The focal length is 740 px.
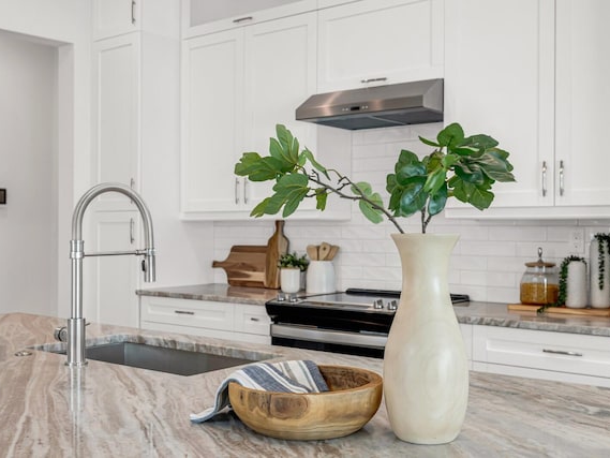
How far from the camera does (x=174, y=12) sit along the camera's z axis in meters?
4.75

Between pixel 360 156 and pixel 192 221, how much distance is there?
126 cm

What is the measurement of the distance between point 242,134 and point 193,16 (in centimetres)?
102

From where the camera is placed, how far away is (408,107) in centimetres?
349

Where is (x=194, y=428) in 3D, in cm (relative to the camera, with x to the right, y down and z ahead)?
(-21, 38, 140)

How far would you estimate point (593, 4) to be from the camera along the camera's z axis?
3.11m

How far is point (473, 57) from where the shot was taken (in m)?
3.45

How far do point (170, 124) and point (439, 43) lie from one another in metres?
1.92

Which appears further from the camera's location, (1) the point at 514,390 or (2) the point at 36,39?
(2) the point at 36,39

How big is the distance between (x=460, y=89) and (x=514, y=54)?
11.6 inches

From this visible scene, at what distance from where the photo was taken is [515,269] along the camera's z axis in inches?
146

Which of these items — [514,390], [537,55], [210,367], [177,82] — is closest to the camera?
[514,390]

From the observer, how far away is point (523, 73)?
3284 millimetres

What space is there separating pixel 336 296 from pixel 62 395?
2539mm

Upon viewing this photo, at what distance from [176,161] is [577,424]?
12.2 feet

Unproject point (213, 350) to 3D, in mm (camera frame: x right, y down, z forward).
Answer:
(-282, 375, 2301)

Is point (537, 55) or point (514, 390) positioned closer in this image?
point (514, 390)

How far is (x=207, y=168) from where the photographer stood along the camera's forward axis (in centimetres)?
464

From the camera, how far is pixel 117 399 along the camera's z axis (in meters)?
1.63

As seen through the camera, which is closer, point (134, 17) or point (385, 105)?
point (385, 105)

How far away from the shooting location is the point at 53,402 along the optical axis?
5.28 ft

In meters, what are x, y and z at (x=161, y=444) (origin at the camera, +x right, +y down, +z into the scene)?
(-0.25, 0.38, 1.30)

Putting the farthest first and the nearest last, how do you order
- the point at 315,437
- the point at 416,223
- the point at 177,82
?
the point at 177,82 → the point at 416,223 → the point at 315,437
